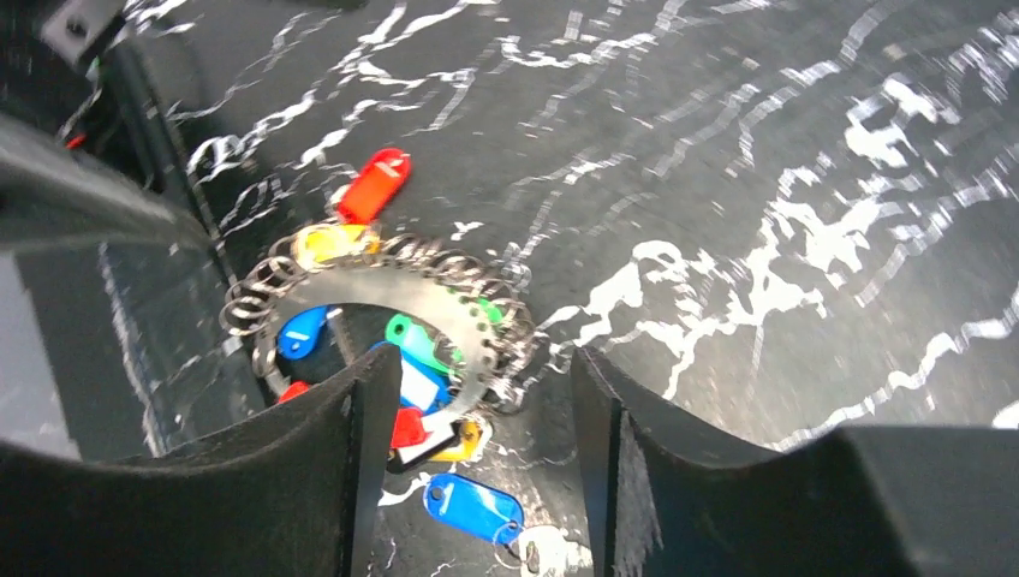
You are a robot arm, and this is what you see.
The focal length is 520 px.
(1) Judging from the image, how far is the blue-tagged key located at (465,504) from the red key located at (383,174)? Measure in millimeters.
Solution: Approximately 172 millimeters.
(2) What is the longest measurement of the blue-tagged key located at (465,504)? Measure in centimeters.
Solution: Best guess, 4.9 centimeters.
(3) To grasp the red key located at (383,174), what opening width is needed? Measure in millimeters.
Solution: Probably around 22 millimeters.
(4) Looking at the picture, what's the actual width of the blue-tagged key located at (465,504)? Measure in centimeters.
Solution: Somewhere near 2.2 centimeters.
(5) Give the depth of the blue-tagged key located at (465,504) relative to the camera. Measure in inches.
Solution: The camera is 9.5 inches from the blue-tagged key located at (465,504).
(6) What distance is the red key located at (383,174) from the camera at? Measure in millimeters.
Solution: Roughly 279 millimeters from the viewpoint.
